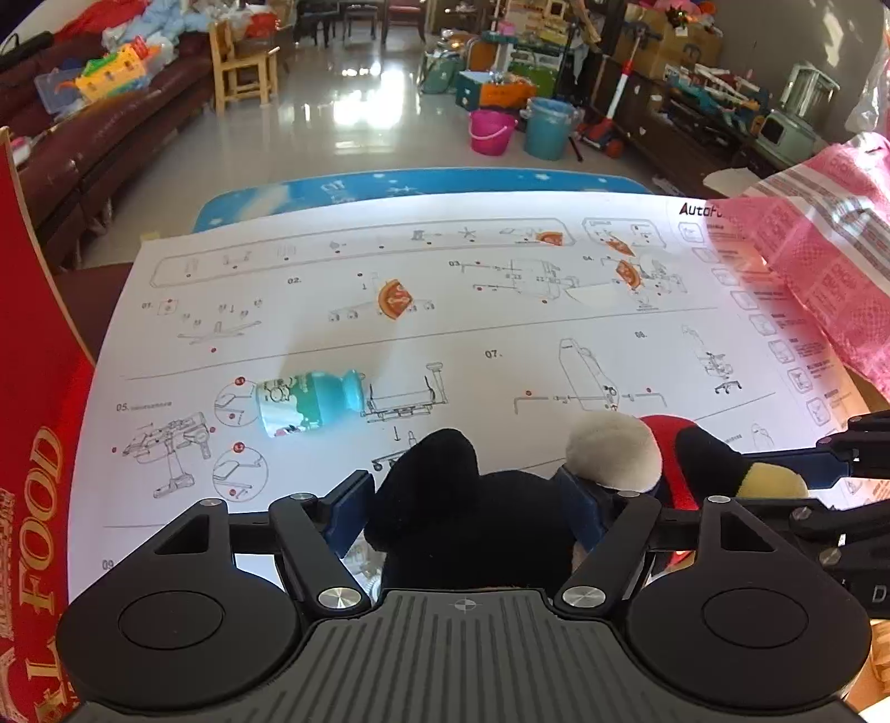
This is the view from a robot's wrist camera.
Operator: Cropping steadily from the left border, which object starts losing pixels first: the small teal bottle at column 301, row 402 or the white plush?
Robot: The small teal bottle.
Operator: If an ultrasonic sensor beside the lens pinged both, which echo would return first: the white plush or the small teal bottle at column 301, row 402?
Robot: The white plush.
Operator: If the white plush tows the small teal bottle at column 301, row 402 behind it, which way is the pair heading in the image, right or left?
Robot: Right.
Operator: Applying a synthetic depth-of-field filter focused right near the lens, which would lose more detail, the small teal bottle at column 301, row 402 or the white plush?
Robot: The small teal bottle.
